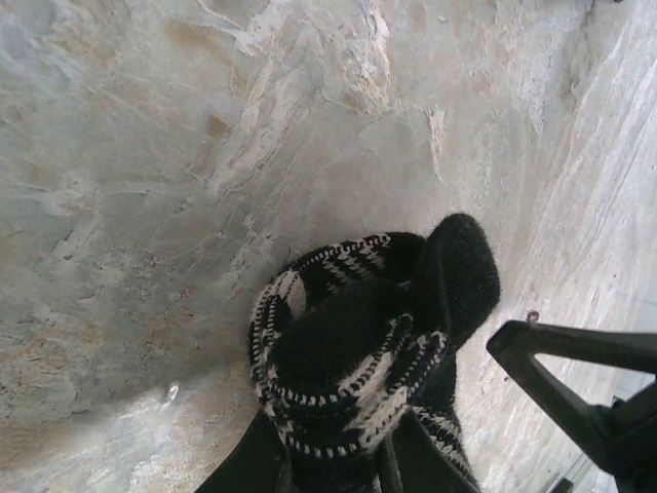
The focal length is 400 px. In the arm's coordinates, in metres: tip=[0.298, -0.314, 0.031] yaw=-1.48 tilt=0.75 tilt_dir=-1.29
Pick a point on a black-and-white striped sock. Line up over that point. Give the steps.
Black-and-white striped sock: pixel (353, 353)
Going straight down, the gripper lands at: (275, 345)
Offset right in the image ≈ -0.007 m (measured in the arm's xy plane; from this camera angle, the point appears right of the landing spot)
Offset up in the image ≈ 0.019 m
Image right, in the arm's axes = (cos(yaw), sin(yaw)) = (cos(-1.48), sin(-1.48)) = (0.091, -0.996)
Image up, in the arm's axes = (-sin(yaw), cos(yaw)) = (0.996, 0.091)
Move = offset right × image right + offset up × image up = -0.007 × (0.091, -0.996) + 0.019 × (0.996, 0.091) = (0.018, 0.009) m
New position = tip + move = (0.298, -0.314) + (0.018, 0.009) = (0.316, -0.305) m
Length of the move = √(0.018² + 0.009²) = 0.02012 m
Lined up before the move (within 0.02 m)? 0.02012 ≥ 0.02, so no
